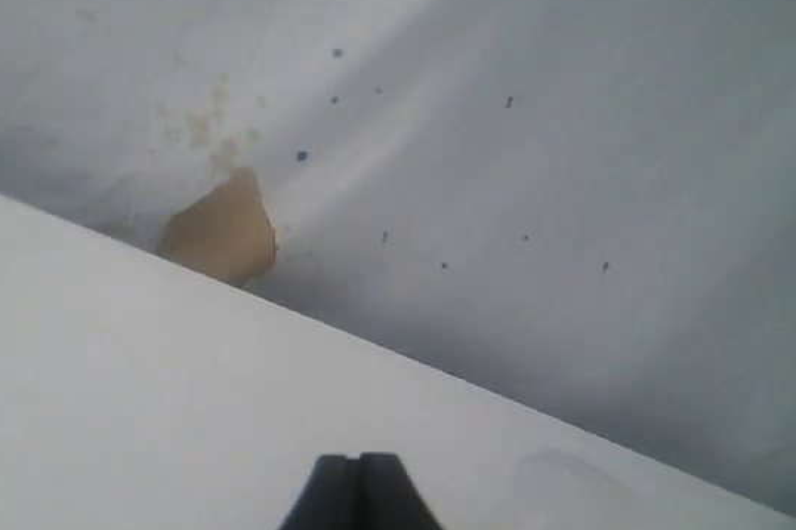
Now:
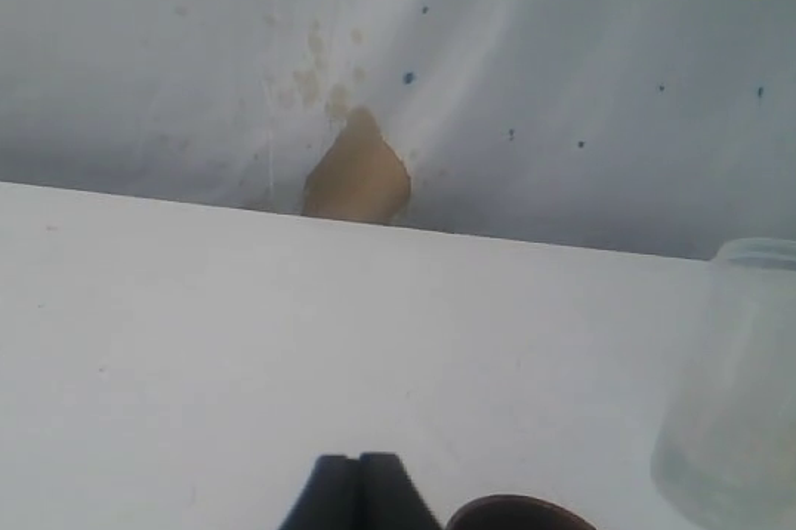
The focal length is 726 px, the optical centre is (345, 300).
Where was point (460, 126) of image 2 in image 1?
[339, 216]
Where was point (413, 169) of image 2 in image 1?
[283, 241]
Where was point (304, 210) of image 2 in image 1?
[160, 249]
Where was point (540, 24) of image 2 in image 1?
[436, 149]
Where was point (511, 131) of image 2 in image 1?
[384, 235]
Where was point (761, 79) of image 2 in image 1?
[609, 259]
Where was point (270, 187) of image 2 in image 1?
[131, 214]
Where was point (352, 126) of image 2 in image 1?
[234, 182]
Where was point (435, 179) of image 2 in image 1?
[301, 257]
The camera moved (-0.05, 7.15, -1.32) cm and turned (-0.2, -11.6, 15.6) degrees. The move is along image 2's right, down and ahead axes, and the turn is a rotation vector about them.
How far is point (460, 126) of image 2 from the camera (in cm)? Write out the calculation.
Same point in image 1: (339, 216)
Lens distortion: small
Corrected for the turn = (339, 216) rotated by (0.2, 11.6, -15.6) degrees = (463, 197)
Shift in y = 197 - 126 = 71 px
Pixels from centre = 197 - 300 = -103 px
Depth = (focal length · move down - pixels from centre · move ahead) / shift = (726 · 7.15 - (-103) · (-1.32)) / 71 = (5190.9 - 135.96) / 71 = 5054.94 / 71 = 71.2 cm
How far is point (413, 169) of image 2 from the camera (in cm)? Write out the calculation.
Same point in image 1: (283, 241)
Lens distortion: small
Corrected for the turn = (283, 241) rotated by (0.2, 11.6, -15.6) degrees = (415, 237)
Shift in y = 237 - 169 = 68 px
Pixels from centre = 237 - 300 = -63 px
Depth = (focal length · move down - pixels from centre · move ahead) / shift = (726 · 7.15 - (-63) · (-1.32)) / 68 = (5190.9 - 83.16) / 68 = 5107.74 / 68 = 75.1 cm
